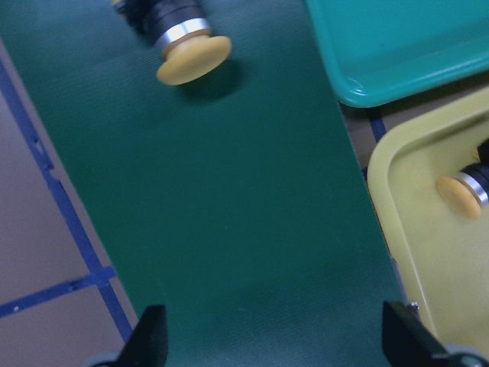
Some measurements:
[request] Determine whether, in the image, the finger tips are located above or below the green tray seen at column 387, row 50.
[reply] Below.
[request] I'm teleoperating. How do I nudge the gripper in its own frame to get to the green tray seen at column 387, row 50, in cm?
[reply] Right by 8.6 cm, then up by 14.3 cm, then forward by 9.9 cm.
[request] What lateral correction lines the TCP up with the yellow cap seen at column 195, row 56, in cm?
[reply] Left by 3.6 cm.
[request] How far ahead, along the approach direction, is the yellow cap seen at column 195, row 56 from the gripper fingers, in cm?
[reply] ~1.8 cm.
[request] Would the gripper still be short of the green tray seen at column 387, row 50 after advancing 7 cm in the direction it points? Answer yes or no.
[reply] Yes.
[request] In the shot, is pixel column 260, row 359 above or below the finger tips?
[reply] Below.
